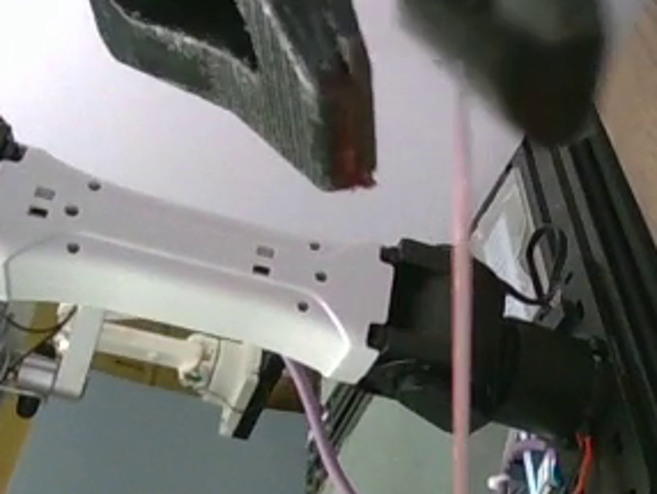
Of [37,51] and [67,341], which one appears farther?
[67,341]

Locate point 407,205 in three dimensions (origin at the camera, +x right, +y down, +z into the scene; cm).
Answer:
(7.5, -3.7, 82.5)

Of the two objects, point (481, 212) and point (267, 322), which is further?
point (481, 212)

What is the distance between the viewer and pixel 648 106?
571mm

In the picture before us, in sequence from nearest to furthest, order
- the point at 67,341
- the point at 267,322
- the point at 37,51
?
1. the point at 267,322
2. the point at 37,51
3. the point at 67,341

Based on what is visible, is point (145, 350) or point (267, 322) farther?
point (145, 350)

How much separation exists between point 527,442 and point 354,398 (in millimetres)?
452

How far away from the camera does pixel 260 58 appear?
0.09m

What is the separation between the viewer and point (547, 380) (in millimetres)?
486

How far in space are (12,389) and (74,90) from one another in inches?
13.85

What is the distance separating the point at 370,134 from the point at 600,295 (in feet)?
1.62

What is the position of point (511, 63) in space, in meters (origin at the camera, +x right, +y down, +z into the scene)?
(0.020, -0.020, 0.095)

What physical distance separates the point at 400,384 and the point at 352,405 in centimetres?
55.5

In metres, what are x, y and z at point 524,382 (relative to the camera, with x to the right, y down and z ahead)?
(0.109, 0.075, 0.484)

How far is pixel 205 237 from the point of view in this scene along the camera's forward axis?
1.492ft

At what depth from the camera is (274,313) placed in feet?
1.50

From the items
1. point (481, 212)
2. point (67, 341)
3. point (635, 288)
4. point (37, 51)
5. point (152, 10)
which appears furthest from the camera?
point (67, 341)

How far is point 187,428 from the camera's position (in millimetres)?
4012

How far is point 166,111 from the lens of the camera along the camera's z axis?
2.536ft

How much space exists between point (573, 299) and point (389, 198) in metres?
0.28

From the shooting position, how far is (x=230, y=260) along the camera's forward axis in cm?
45.3

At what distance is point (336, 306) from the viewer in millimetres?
457
